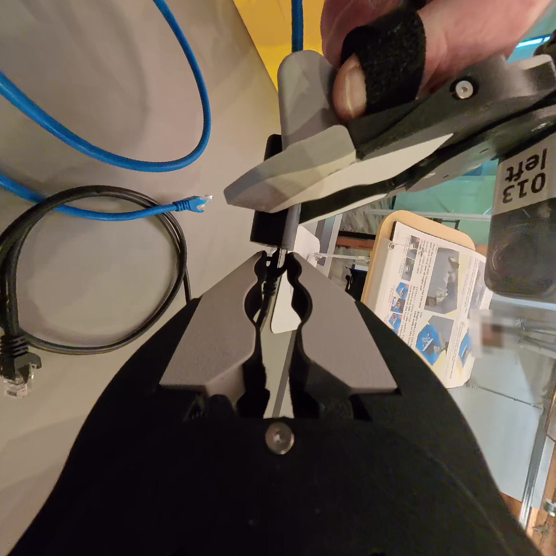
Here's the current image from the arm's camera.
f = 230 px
### I need the actual distance from the counter at column 90, row 99 to the black plug at column 272, row 270, not the on-screen one.
(A) 674 mm
(B) 342 mm
(C) 174 mm
(D) 88 mm
C

### I'm trying to figure out if pixel column 23, row 332 or pixel column 486, row 232 is closer to the camera. Which?
(A) pixel column 23, row 332
(B) pixel column 486, row 232
A

### Which sits in front relative to the camera, the black plug at column 272, row 270 or the counter at column 90, row 99?
(A) the black plug
(B) the counter
A

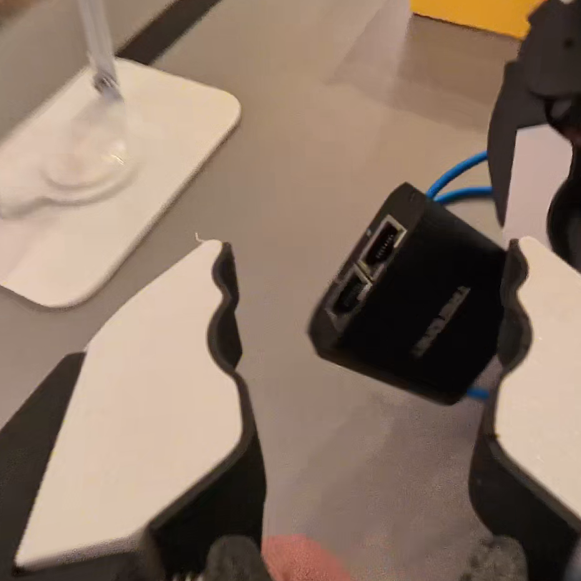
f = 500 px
### I need the actual distance from the black switch at column 413, row 324 to pixel column 62, row 259, not the on-screen one.
(A) 1245 mm
(B) 317 mm
(C) 628 mm
(D) 160 mm
B

### I'm trying to figure out if the black switch at column 413, row 324 or pixel column 62, row 259 is closer to the camera. Which?
(A) the black switch at column 413, row 324
(B) pixel column 62, row 259
A

### Which sits in front relative to the camera, pixel column 226, row 72 or pixel column 473, row 98?
(A) pixel column 226, row 72
(B) pixel column 473, row 98
B

